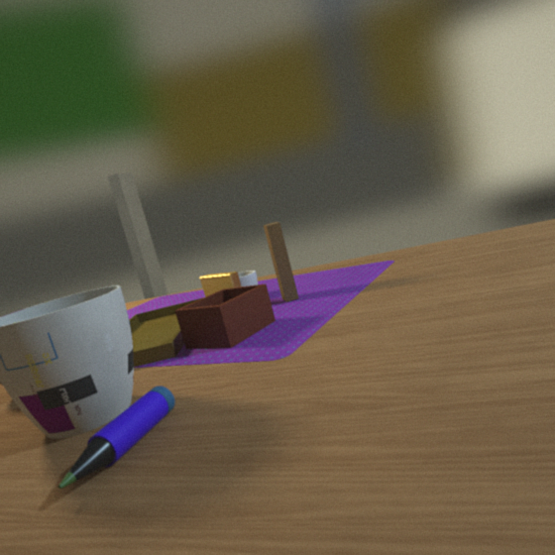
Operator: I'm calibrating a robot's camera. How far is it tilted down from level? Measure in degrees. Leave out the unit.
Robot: 9
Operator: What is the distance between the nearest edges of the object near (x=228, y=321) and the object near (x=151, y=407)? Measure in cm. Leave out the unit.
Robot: 11
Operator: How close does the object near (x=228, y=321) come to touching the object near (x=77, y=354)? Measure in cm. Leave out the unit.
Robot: 8
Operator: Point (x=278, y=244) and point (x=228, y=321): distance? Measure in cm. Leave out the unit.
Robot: 14
